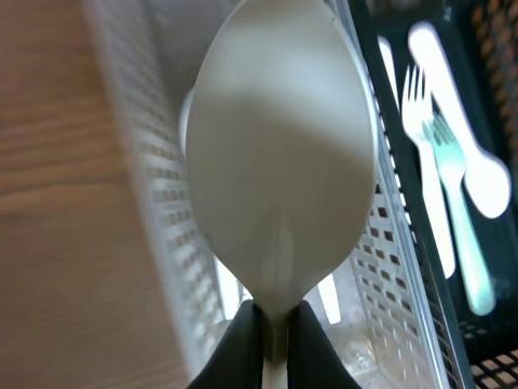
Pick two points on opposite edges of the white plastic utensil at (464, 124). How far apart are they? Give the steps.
Physical size ~ 15.8 cm
Edge pixels: (423, 22), (501, 214)
Apparent size = sqrt((501 - 423)**2 + (214 - 22)**2) = 207 px
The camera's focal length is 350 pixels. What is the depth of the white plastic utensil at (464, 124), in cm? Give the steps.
Depth = focal length * physical size / apparent size = 350 * 15.8 / 207 = 26.7 cm
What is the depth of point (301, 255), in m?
0.084
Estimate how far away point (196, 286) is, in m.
0.261
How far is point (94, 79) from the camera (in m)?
0.255
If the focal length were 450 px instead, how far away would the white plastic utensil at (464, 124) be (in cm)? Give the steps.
Depth = focal length * physical size / apparent size = 450 * 15.8 / 207 = 34.3 cm
